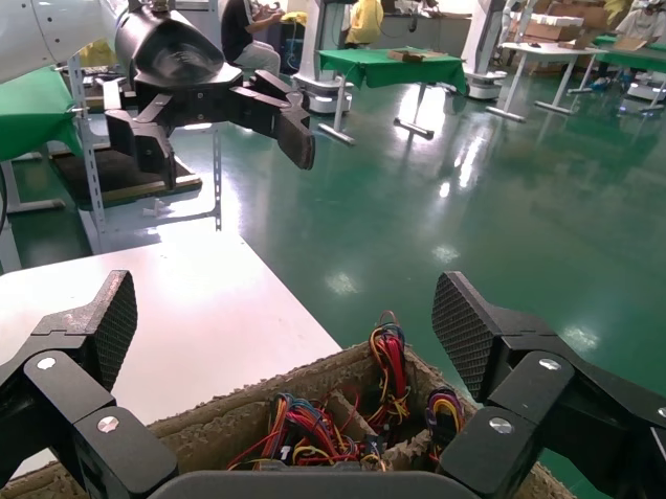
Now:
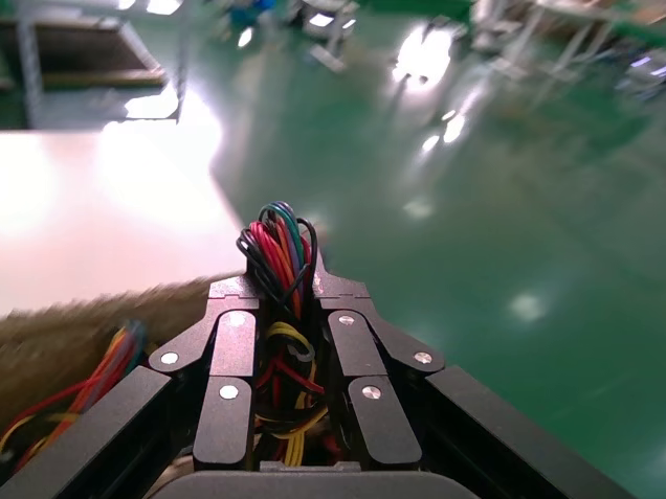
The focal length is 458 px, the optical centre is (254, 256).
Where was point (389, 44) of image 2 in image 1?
[388, 108]
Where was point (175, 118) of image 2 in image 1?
[217, 215]
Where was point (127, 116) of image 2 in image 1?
[173, 216]
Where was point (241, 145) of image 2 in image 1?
[272, 223]
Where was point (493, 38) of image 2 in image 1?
[487, 85]
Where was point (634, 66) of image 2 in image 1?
[630, 89]
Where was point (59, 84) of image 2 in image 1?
[113, 200]
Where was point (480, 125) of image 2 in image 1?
[489, 166]
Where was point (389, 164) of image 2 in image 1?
[411, 219]
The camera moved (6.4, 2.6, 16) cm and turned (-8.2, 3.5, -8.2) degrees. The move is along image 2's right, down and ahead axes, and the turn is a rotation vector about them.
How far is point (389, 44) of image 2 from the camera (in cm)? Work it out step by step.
Same point in image 1: (388, 108)
Lens distortion: small
With the camera's turn undone = (388, 108) rotated by (8.2, -3.5, 8.2) degrees = (390, 55)
Shift in y = 55 − 44 = 11 px
Pixels from centre = 55 − 256 = -201 px
Depth = (focal length × move down − pixels from centre × move ahead) / shift = (458 × 2.6 − (-201) × 16) / 11 = (1190.8 − (-3216)) / 11 = 4406.8 / 11 = 400.6 cm
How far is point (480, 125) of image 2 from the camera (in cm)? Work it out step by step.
Same point in image 1: (489, 166)
Lens distortion: small
With the camera's turn undone = (489, 166) rotated by (8.2, -3.5, 8.2) degrees = (477, 133)
Shift in y = 133 − 125 = 8 px, too small to triangulate
Depth by eye ≈ 303.9 cm
